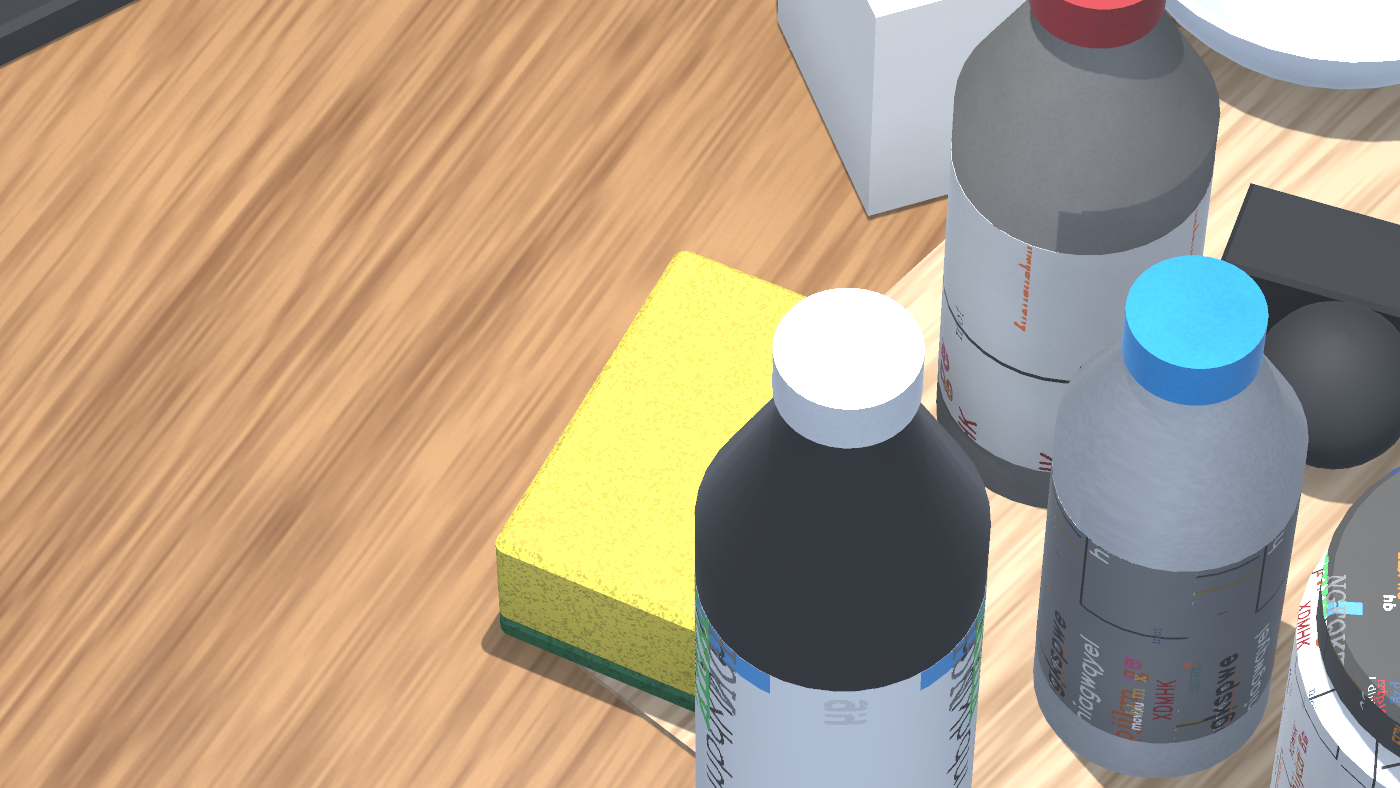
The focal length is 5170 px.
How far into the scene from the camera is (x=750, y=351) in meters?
1.21

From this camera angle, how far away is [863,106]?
4.121ft

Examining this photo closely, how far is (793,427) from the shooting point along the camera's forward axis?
1023 mm

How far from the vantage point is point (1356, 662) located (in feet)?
3.38

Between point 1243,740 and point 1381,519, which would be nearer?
point 1381,519

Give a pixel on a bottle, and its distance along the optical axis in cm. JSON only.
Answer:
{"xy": [840, 569], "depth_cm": 104.0}

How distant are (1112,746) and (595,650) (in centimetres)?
12.1

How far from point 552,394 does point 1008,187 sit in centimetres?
15.9

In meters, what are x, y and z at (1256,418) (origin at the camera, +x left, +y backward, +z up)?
(-0.118, -1.100, -0.005)

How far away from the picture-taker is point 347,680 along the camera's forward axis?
1.20 meters

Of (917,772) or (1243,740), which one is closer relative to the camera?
(917,772)

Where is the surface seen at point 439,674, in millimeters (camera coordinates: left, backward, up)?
(61, -1204, -65)

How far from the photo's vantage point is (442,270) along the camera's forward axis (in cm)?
127.5

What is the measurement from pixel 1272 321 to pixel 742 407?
138 mm

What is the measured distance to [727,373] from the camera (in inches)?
47.54

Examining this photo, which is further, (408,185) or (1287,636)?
(408,185)

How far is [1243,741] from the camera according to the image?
1189mm

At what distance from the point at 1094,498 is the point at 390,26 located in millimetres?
291
